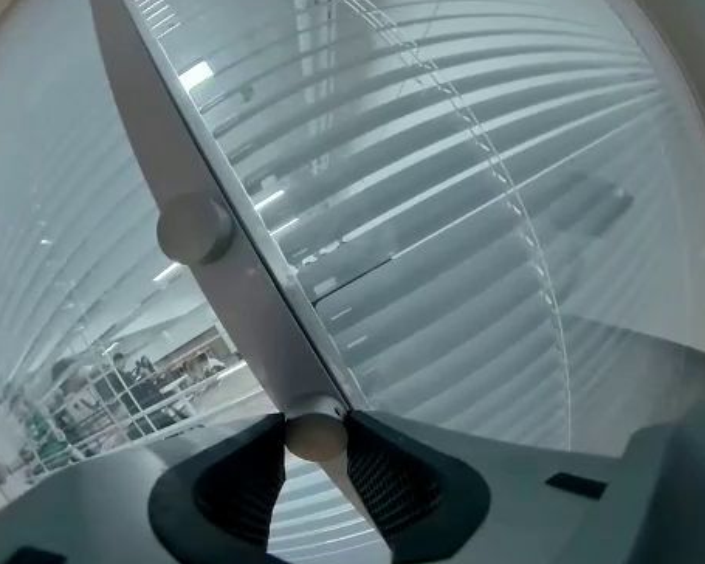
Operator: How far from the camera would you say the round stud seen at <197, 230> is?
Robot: Depth: 8.3 cm.
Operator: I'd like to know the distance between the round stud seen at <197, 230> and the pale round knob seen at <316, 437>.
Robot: My estimate is 10.1 cm.
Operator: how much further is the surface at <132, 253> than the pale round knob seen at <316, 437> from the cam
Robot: 5.5 cm more distance.
